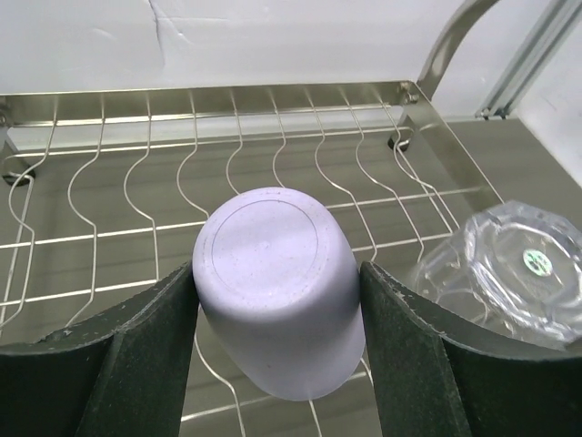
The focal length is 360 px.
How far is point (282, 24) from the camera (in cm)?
37.3
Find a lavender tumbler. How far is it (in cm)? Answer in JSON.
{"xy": [275, 268], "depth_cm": 12.0}
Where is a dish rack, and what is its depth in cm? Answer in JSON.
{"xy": [104, 214], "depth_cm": 30.5}
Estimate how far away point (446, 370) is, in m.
0.067
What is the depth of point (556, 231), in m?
0.171
